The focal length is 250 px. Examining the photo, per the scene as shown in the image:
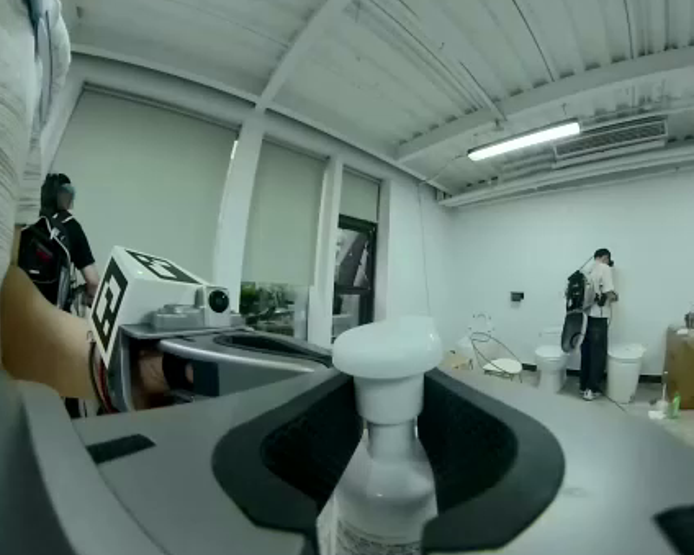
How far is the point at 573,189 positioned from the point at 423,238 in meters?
2.118

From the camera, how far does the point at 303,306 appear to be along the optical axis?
251.2cm

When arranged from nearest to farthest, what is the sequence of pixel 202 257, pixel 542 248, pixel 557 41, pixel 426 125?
pixel 557 41 → pixel 202 257 → pixel 426 125 → pixel 542 248

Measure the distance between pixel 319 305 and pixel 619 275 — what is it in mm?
3314

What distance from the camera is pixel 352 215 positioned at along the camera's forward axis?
112.13 inches

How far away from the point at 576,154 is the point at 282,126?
3.106m

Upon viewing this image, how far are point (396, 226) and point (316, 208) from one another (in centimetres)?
103.3

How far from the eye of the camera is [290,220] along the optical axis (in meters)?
2.361

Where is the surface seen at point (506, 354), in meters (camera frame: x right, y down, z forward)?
(2.101, 1.112, 2.876)

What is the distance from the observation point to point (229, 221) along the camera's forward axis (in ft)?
6.362

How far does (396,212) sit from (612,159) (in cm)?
261.4

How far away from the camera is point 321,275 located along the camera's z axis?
96.82 inches

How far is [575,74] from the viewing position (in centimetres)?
100.0

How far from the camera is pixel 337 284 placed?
2877 millimetres

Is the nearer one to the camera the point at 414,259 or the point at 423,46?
the point at 423,46

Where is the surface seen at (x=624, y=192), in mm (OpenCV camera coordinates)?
(3141, -891, 1631)

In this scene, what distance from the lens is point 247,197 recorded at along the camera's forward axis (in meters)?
2.003

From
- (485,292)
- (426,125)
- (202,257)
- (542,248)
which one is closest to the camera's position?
(202,257)

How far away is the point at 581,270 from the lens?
1.993 meters

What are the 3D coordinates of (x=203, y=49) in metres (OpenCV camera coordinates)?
(-1.204, -1.663, 1.354)

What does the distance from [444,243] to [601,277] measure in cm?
218.6

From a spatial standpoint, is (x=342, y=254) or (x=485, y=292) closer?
(x=342, y=254)
